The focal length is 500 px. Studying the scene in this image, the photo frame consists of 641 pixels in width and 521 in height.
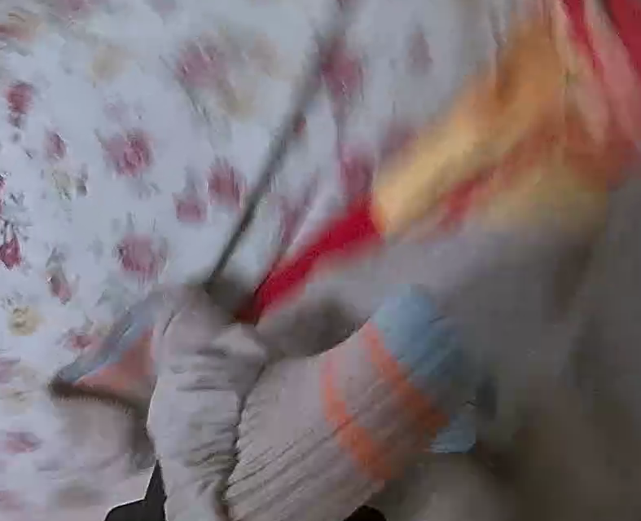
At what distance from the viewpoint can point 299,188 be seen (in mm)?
252

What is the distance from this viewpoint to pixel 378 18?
0.222m

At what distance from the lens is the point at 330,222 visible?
0.830 feet

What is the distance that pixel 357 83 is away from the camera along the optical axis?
0.234 m

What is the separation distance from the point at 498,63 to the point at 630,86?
7.3 cm

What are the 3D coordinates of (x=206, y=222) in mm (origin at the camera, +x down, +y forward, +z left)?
(-20, 255, 58)

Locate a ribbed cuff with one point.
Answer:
(335, 420)

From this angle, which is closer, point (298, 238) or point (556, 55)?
point (556, 55)

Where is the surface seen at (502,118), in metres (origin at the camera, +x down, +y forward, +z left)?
(-0.064, 0.206, -0.081)

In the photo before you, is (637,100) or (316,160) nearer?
(637,100)

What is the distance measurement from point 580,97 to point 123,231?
23.5 cm

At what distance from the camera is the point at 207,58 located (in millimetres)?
233

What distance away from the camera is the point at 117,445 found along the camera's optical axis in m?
0.256

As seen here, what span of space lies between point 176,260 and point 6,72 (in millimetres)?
177

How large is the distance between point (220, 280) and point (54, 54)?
17.3 cm

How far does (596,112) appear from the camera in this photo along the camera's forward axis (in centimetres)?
16.6

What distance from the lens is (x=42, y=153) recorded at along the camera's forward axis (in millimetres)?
264

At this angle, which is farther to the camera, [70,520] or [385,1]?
[70,520]
